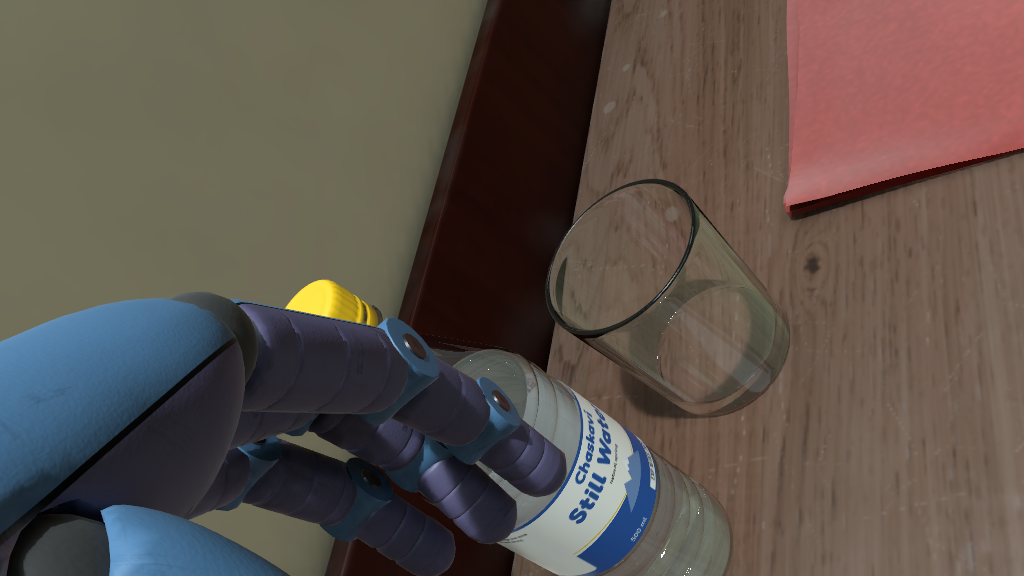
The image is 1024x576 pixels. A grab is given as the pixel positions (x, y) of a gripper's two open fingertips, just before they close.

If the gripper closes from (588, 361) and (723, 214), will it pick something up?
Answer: Yes

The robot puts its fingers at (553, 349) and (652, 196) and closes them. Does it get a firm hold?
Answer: No

